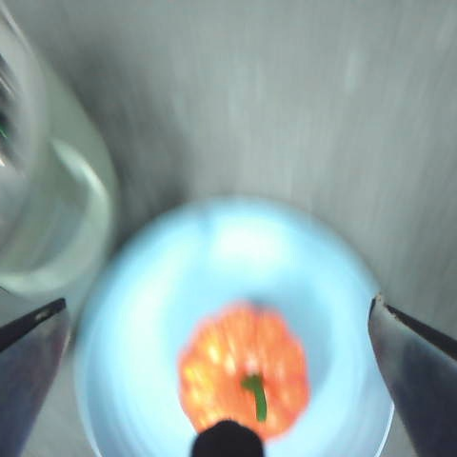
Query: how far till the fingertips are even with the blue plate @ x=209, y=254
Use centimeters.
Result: 16.9
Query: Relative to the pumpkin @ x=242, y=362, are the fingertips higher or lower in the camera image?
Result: higher
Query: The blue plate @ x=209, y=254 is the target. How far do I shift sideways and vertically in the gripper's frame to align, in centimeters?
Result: 0.8 left / 5.9 down
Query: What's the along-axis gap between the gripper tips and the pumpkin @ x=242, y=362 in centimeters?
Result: 7.8
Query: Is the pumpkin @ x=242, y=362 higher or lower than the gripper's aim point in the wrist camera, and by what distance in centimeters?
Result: 8.2 down
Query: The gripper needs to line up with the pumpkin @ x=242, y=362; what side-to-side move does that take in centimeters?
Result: 1.2 right
